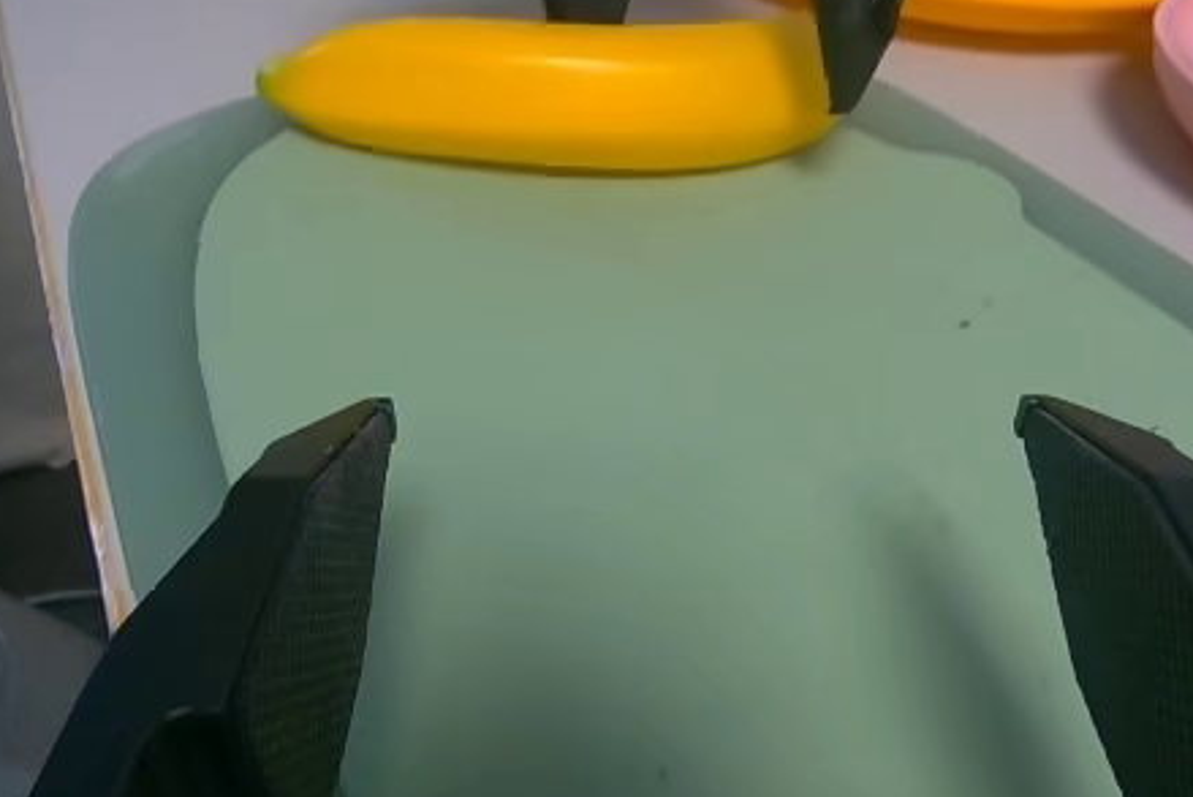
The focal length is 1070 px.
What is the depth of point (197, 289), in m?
0.219
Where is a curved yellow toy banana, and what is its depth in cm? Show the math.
Position in the image: (582, 99)
Opposite edges: (545, 23), (547, 167)
Size in the image = sqrt((547 - 545)**2 + (167 - 23)**2) = 144 px
Real size ~ 3.4 cm
Depth = focal length * real size / size in the image = 1070 * 3.4 / 144 = 25.3 cm
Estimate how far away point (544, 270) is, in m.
0.232
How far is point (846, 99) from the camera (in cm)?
24.7
